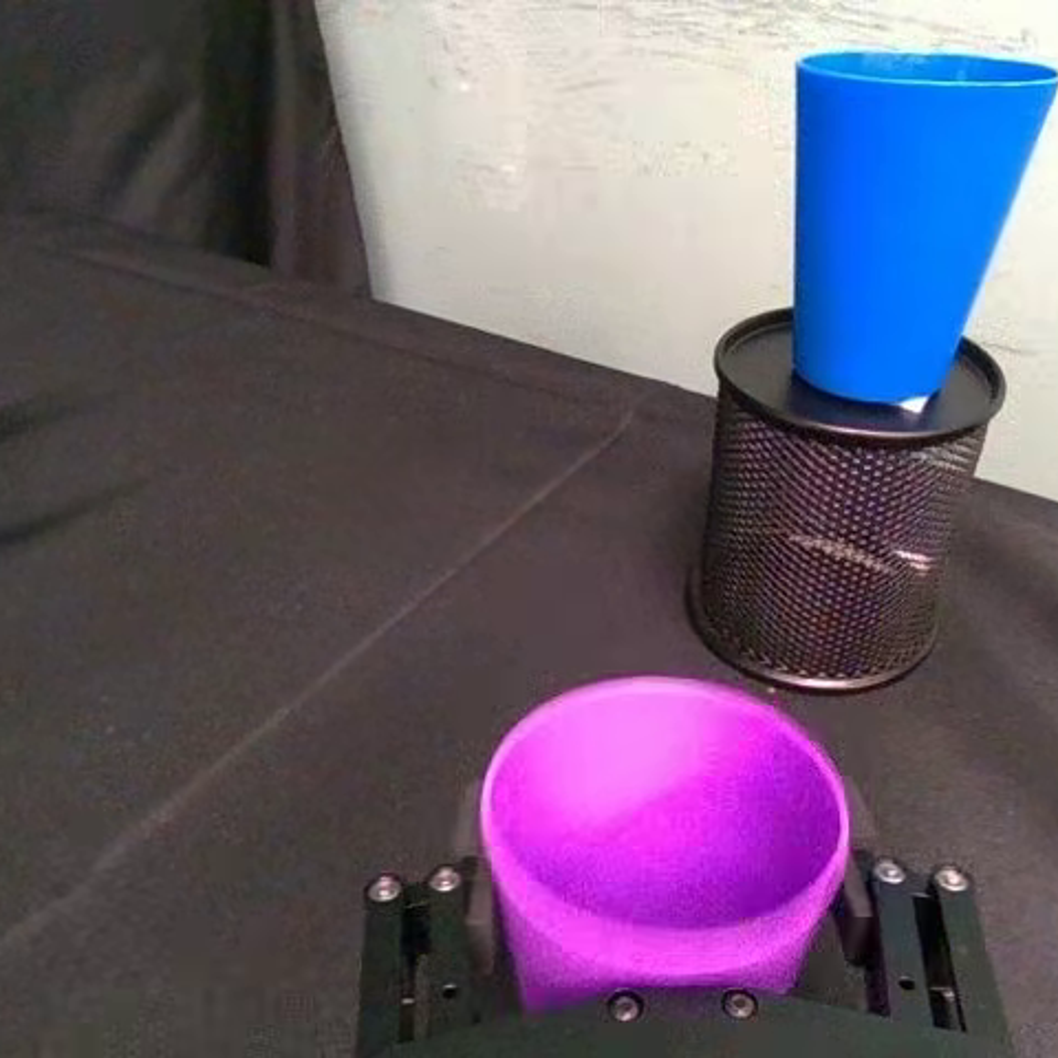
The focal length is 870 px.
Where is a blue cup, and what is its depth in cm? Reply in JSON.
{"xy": [913, 142], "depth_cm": 19.5}
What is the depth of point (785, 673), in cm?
28.3
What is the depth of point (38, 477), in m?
0.38
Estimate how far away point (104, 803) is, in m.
0.25
